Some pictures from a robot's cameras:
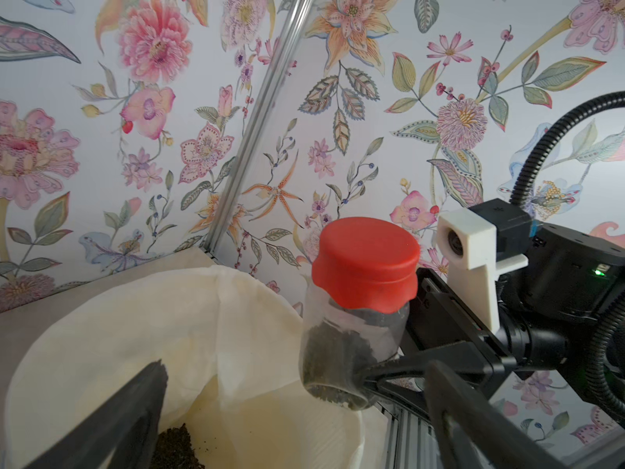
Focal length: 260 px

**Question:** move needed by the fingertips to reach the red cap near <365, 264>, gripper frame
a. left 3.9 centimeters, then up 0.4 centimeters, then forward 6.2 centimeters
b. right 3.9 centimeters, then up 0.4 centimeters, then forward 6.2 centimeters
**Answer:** b

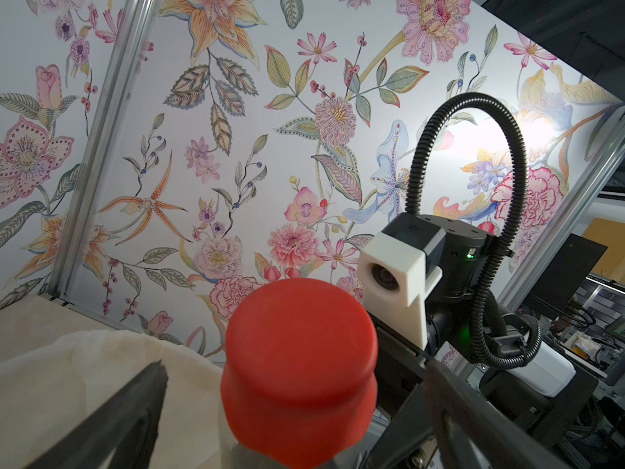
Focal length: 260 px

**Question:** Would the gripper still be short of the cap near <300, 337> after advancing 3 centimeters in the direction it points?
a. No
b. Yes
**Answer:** a

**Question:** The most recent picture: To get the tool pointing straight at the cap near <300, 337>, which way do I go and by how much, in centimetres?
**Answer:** Right 0.2 centimeters, then up 0.7 centimeters

